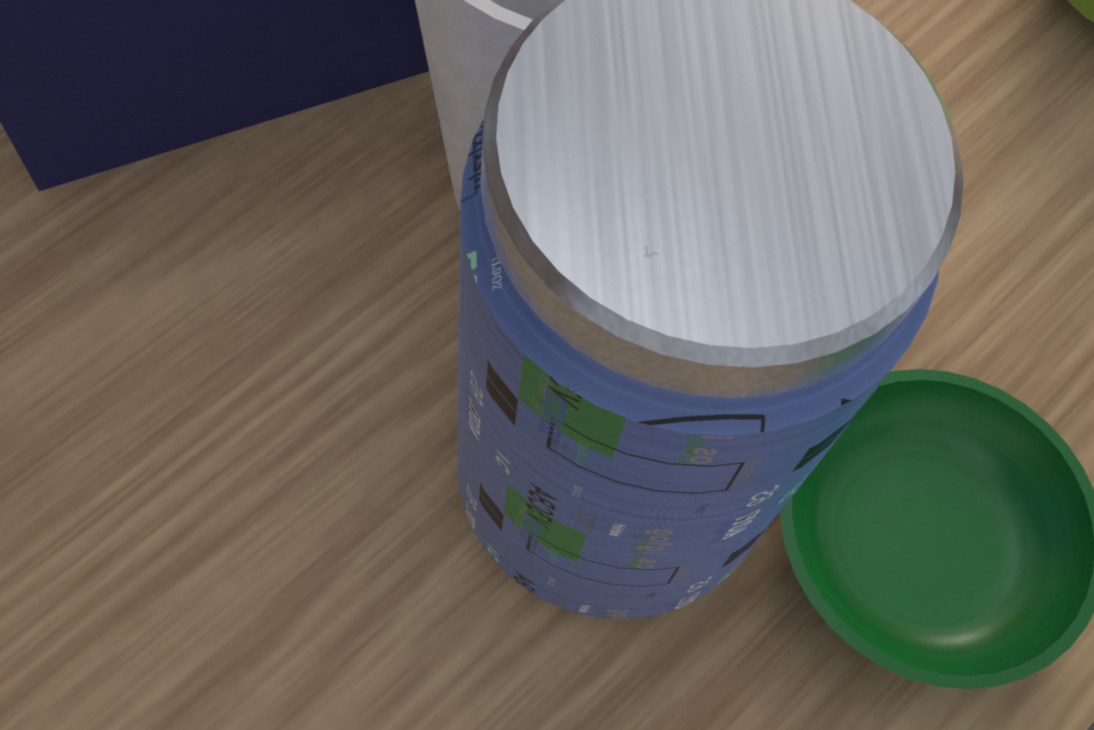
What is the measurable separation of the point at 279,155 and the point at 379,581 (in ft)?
0.410

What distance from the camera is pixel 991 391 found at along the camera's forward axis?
0.317 meters

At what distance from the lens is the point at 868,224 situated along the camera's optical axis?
7.15 inches

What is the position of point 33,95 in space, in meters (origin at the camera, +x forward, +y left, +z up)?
(0.309, 0.126, 0.066)

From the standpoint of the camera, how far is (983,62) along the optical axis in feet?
1.254

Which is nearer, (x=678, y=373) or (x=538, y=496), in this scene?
(x=678, y=373)

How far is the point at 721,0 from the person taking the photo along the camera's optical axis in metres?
0.197

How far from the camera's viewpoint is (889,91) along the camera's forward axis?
0.629 feet

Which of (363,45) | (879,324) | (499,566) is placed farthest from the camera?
(363,45)

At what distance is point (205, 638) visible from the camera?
297 mm

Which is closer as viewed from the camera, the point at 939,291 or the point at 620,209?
the point at 620,209

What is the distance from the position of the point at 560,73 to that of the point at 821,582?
16.1cm

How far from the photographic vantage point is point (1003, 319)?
34.6 centimetres

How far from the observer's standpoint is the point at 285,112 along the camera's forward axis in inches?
14.02

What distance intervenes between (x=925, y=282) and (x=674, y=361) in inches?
1.51

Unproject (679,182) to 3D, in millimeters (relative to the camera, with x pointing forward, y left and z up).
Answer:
(182, -19, 26)

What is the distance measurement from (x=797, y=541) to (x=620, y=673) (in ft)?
0.172
